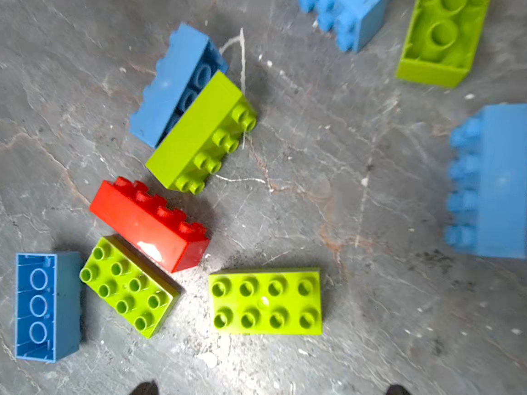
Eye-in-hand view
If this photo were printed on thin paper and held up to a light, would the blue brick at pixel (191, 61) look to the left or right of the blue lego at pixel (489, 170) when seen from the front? left
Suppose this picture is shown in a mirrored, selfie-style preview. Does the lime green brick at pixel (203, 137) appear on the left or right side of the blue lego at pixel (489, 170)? right
